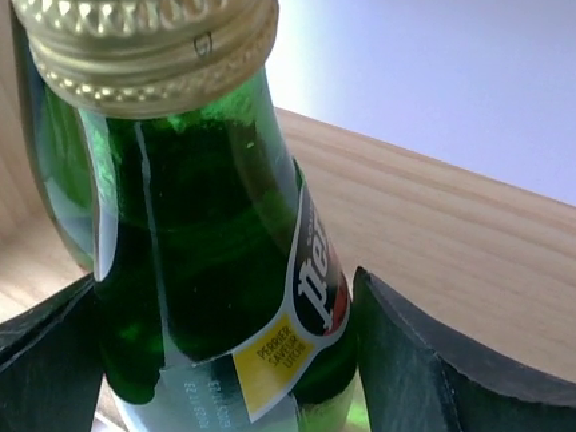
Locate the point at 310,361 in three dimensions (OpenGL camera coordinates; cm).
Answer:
(0.5, -3.1, -11.3)

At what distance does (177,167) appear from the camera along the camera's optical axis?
8.3 cm

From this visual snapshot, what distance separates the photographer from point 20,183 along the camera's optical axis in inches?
9.79

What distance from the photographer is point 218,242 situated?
9.3cm

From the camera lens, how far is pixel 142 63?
6.8 cm

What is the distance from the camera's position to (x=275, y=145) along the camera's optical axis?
0.314ft

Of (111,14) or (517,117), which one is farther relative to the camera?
(517,117)

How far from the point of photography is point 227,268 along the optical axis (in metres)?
0.10

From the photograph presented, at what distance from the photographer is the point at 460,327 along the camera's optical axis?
218 mm

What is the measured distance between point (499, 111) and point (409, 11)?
6.2cm

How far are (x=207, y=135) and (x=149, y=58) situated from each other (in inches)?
0.67

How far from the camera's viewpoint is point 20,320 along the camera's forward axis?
3.76 inches

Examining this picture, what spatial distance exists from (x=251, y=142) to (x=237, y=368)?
0.05 metres

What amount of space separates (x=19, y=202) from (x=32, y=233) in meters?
0.02

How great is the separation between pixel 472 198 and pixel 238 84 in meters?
0.20

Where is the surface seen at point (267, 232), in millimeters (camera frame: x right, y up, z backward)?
(-4, -3, -98)

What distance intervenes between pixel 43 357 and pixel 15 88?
0.19m

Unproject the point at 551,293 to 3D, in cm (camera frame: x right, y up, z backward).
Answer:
(11.0, -3.2, -22.7)

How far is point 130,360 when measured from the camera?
107mm

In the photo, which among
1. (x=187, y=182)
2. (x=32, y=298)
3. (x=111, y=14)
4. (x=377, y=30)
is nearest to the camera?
(x=111, y=14)

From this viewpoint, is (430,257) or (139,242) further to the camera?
(430,257)

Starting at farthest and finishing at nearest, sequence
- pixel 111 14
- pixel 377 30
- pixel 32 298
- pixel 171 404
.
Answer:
pixel 377 30 → pixel 32 298 → pixel 171 404 → pixel 111 14

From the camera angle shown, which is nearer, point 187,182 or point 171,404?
point 187,182
